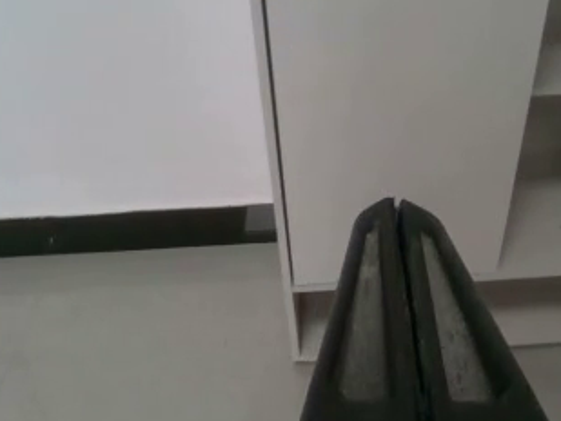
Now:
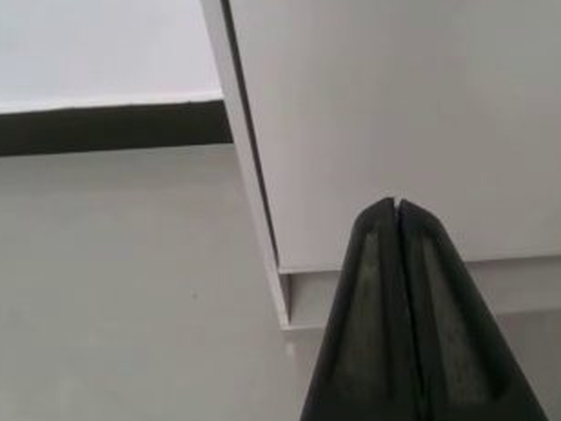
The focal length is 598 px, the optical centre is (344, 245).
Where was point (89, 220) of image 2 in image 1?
[144, 293]
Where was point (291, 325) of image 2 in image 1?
[301, 356]
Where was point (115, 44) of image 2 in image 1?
[176, 160]
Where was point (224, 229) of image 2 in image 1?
[248, 297]
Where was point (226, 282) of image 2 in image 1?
[249, 333]
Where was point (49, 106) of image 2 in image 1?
[122, 209]
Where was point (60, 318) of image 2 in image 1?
[117, 360]
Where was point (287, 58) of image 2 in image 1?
[298, 119]
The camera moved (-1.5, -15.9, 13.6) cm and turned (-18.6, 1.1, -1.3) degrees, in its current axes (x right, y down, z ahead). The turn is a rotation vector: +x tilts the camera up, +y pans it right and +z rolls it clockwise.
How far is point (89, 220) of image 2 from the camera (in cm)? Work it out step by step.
In image 1: (144, 293)
Lens distortion: small
Without the rotation = (144, 293) rotated by (18.6, -1.1, 1.3) degrees = (126, 90)
Parallax in y = 90 − 220 = -130 px
Pixels from centre = 90 − 245 = -155 px
Depth = (focal length × move down − pixels from centre × move ahead) ÷ parallax = (598 × (-15.9) − (-155) × 13.6) ÷ (-130) = (-9508.2 − (-2108)) ÷ (-130) = -7400.2 ÷ (-130) = 56.9 cm
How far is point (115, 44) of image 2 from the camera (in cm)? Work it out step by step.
In image 1: (176, 160)
Lens distortion: small
Without the rotation = (176, 160) rotated by (18.6, -1.1, 1.3) degrees = (149, -61)
Parallax in y = -61 − 44 = -105 px
Pixels from centre = -61 − 245 = -306 px
Depth = (focal length × move down − pixels from centre × move ahead) ÷ parallax = (598 × (-15.9) − (-306) × 13.6) ÷ (-105) = (-9508.2 − (-4161.6)) ÷ (-105) = -5346.6 ÷ (-105) = 50.9 cm
